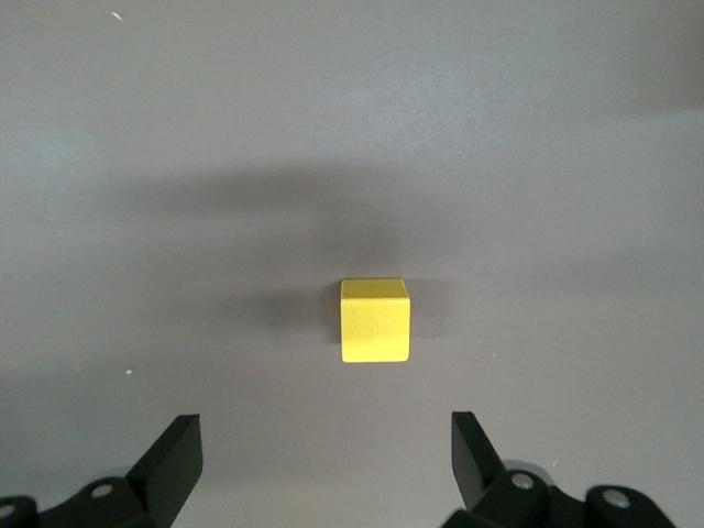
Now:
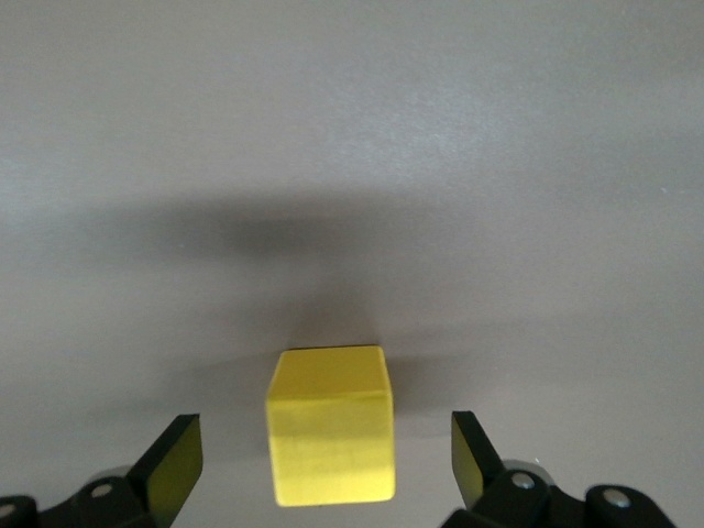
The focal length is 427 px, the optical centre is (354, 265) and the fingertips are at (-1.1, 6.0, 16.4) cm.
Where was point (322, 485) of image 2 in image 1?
[369, 350]
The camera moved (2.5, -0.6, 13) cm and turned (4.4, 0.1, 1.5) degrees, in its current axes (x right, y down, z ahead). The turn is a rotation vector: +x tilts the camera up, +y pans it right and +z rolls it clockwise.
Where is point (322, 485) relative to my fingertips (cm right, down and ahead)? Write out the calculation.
Same point in image 1: (369, 350)
Lens distortion: small
Corrected for the turn = (369, 350) rotated by (-4.4, -0.1, -1.5) degrees = (371, 384)
Shift in y = 384 - 485 = -101 px
Pixels from centre = 384 - 265 = 119 px
Depth = (focal length * move down - pixels from centre * move ahead) / shift = (427 * (-0.6) - 119 * 13) / (-101) = (-256.2 - 1547) / (-101) = -1803.2 / (-101) = 17.9 cm
Right of the camera = (x - centre x) * depth / focal length = (322 - 354) * 17.9 / 427 = -1.3 cm
Down from the camera = (y - centre y) * depth / focal length = (485 - 265) * 17.9 / 427 = 9.2 cm
From the fingertips = (right, down, depth) - fingertips = (-1.3, 9.2, 17.9) - (-1.1, 6.0, 16.4) = (-0.2, 3.2, 1.5) cm
Between the fingers? no
